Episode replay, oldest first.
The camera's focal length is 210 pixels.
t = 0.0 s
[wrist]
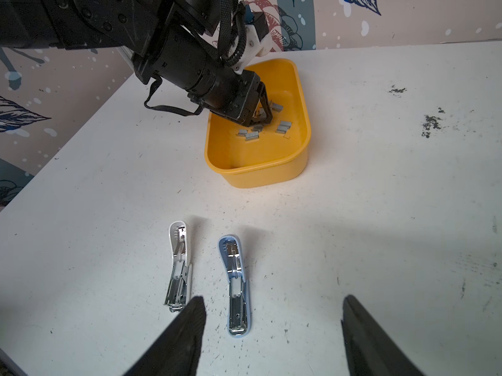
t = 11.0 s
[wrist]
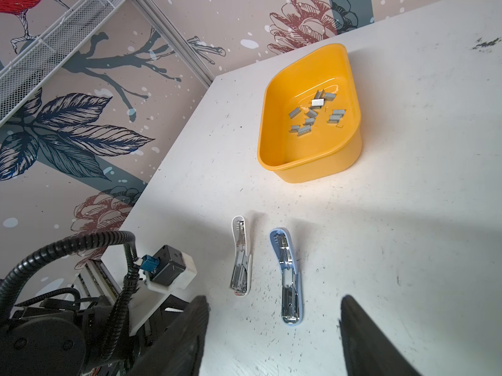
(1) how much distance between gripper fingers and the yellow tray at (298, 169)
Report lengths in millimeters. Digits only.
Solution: 230
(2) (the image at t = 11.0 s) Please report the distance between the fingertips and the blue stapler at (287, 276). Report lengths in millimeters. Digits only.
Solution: 191
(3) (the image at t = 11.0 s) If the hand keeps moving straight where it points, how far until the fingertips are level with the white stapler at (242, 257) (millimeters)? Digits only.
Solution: 184
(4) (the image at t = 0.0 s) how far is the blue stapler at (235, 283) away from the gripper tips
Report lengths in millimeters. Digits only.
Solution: 186
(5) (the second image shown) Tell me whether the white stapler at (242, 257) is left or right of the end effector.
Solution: left
